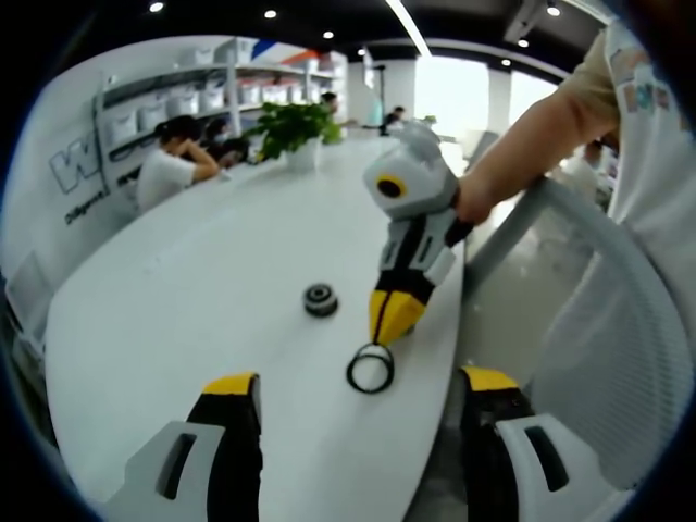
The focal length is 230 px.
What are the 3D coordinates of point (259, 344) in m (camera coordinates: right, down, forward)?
(-0.109, 0.087, 0.238)

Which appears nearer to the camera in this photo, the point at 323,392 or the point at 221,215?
the point at 323,392

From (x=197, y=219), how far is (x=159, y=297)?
1.100 feet

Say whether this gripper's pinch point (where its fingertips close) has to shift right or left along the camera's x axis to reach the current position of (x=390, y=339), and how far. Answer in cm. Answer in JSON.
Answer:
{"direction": "right", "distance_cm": 2.7}

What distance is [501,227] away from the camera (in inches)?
11.12

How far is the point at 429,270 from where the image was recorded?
7.07 inches

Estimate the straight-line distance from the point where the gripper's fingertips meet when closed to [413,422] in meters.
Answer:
0.107

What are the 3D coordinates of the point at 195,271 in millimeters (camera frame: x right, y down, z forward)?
(-290, 7, 349)

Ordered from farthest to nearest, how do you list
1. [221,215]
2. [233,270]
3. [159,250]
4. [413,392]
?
[221,215] → [159,250] → [233,270] → [413,392]

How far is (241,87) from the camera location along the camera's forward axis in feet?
5.700

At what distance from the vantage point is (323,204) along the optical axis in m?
0.540

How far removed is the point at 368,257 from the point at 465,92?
18.080 feet

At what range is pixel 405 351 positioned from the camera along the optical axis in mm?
230

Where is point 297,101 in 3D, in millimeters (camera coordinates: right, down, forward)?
(-835, -2413, 2663)

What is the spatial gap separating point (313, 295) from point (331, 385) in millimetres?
110

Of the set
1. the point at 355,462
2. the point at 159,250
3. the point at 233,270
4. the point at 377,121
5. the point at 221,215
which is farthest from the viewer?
the point at 377,121

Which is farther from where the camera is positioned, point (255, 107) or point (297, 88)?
point (297, 88)

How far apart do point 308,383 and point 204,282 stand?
0.827ft

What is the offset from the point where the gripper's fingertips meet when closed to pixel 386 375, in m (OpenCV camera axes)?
(0.028, 0.048, 0.093)

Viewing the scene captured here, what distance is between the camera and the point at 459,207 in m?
0.209

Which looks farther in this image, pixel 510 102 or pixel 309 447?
pixel 510 102

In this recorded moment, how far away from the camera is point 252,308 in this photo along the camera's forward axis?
282 mm

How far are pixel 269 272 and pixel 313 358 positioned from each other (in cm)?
16.9

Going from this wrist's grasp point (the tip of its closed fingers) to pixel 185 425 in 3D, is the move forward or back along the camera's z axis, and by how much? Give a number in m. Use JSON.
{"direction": "back", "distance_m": 0.065}

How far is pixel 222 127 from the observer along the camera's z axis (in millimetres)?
1459

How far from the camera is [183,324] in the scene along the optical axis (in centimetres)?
25.3

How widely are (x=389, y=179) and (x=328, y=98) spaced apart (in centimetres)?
243.5
